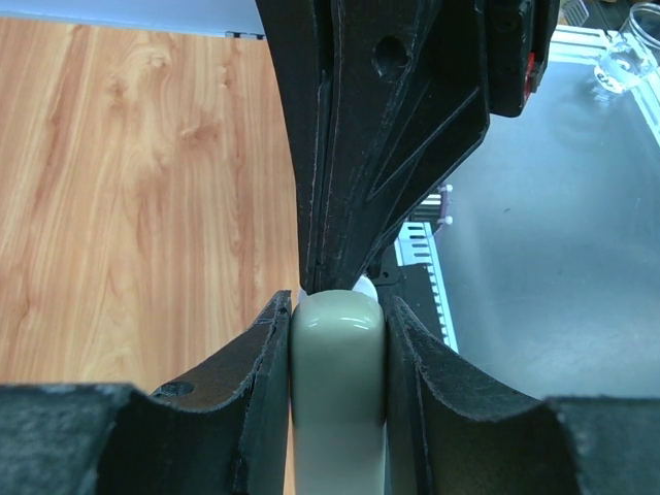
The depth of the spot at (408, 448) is 84 millimetres.
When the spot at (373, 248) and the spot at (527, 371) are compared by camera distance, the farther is the spot at (527, 371).
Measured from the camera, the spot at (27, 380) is 357 millimetres away.
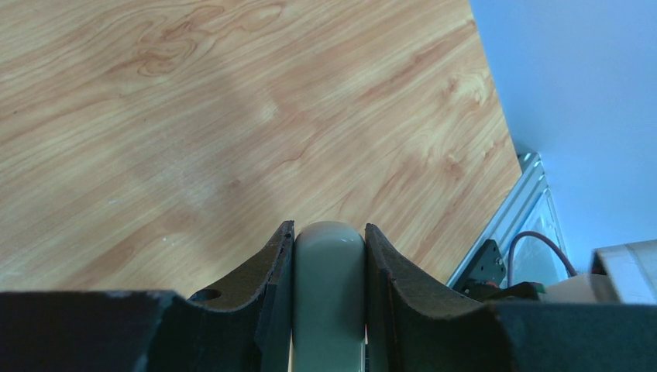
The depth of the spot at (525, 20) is 479 millimetres.
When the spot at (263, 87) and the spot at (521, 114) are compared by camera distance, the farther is the spot at (521, 114).
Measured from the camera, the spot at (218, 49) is 252 millimetres away.
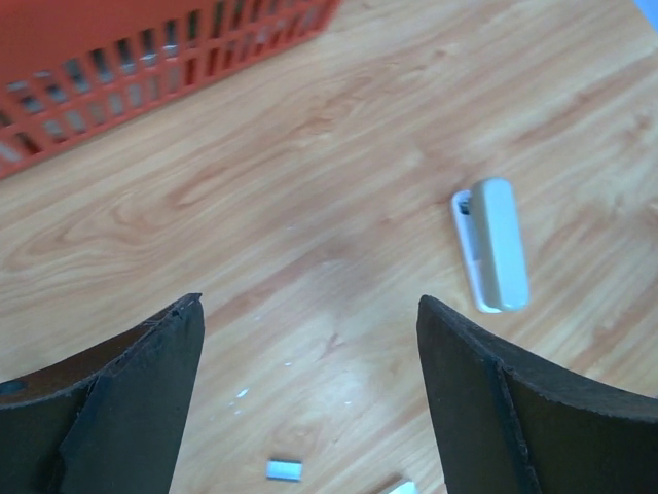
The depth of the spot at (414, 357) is 353 millimetres.
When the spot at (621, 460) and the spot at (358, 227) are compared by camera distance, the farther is the spot at (358, 227).
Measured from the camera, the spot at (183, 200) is 337 millimetres away.
